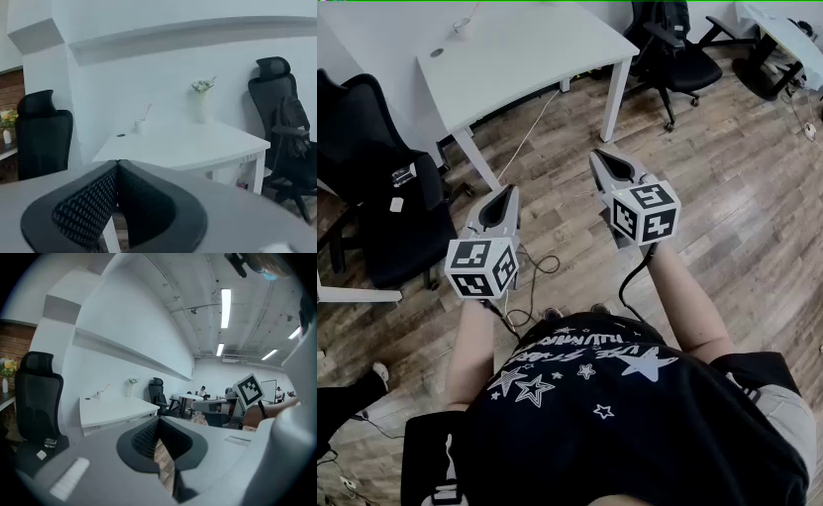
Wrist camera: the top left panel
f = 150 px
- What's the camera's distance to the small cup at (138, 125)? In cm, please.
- Estimated at 107.2 cm.
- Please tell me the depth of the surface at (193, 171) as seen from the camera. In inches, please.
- I'd say 26.1 in.
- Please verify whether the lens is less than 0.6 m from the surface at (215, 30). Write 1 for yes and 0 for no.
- 0
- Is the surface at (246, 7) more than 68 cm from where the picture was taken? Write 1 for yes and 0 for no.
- 1
